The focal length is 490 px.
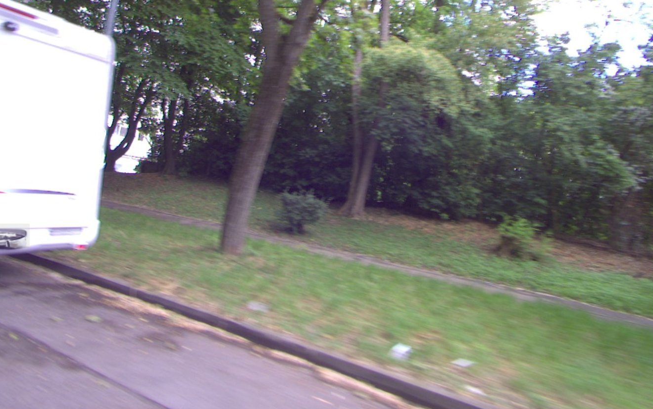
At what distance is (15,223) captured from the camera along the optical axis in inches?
192

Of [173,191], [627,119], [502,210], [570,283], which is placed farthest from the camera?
[173,191]

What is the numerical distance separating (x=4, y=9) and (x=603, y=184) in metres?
13.7

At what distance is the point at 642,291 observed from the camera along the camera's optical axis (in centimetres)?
988

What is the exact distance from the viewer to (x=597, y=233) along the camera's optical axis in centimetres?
1476

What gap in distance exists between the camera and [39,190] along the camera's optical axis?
200 inches

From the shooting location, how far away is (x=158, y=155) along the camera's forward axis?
2576 centimetres

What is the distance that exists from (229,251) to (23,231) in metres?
2.81

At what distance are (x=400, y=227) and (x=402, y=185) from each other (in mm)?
1700

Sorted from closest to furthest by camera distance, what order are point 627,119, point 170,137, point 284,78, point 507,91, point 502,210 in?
point 284,78
point 627,119
point 507,91
point 502,210
point 170,137

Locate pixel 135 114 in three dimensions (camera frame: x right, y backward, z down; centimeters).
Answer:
(-1026, -2620, -463)

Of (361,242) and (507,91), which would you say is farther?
(507,91)

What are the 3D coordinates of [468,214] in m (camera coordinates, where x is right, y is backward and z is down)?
(4.22, -14.50, 0.29)

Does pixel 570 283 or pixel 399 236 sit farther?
pixel 399 236

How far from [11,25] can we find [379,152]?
43.0ft

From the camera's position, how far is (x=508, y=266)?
11068mm

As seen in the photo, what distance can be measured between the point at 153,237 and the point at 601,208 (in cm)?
1350

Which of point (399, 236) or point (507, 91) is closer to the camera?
point (399, 236)

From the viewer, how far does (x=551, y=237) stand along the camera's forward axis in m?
13.7

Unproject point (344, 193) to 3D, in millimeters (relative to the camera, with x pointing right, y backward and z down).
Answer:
(635, -17485, -386)

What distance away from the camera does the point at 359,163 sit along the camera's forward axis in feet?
51.9

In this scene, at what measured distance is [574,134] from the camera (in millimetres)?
12053

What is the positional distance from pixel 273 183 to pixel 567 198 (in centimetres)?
1111
